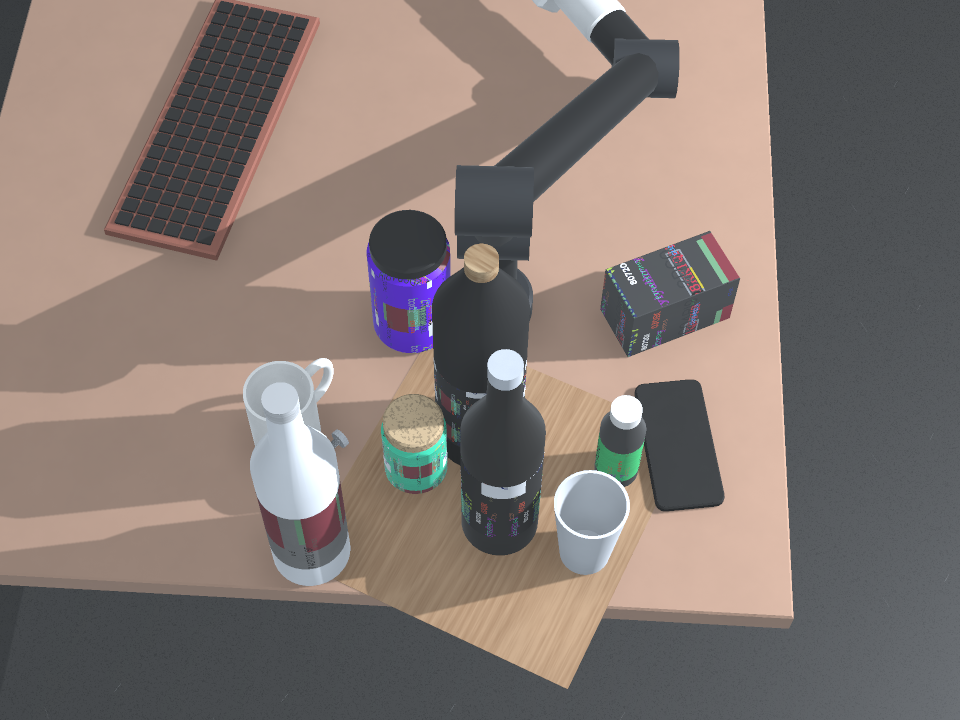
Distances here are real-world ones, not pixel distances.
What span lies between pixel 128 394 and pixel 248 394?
0.532 ft

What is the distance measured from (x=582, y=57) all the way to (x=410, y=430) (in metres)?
0.60

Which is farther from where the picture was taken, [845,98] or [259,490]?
[845,98]

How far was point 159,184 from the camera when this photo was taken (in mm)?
1743

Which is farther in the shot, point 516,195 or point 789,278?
point 789,278

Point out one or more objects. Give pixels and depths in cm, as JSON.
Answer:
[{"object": "cup", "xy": [589, 515], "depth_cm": 152.2}, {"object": "keyboard", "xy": [213, 129], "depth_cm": 178.6}]

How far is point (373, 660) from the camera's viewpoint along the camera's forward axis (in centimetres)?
232.2

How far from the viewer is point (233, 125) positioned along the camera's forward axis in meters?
1.79

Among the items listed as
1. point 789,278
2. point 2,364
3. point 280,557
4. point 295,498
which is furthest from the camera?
point 789,278

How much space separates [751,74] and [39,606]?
1314mm

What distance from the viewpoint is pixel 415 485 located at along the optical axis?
1545 millimetres

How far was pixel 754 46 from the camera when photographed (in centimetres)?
187.5

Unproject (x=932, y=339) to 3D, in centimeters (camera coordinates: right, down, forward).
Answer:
(75.3, -3.4, 261.4)

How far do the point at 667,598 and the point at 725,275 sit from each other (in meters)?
0.34

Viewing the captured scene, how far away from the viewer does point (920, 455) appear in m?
2.50

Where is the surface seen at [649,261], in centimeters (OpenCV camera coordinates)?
(17.5, -10.2, 162.0)

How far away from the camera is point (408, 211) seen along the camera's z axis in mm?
1558

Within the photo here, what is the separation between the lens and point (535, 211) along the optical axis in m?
1.75
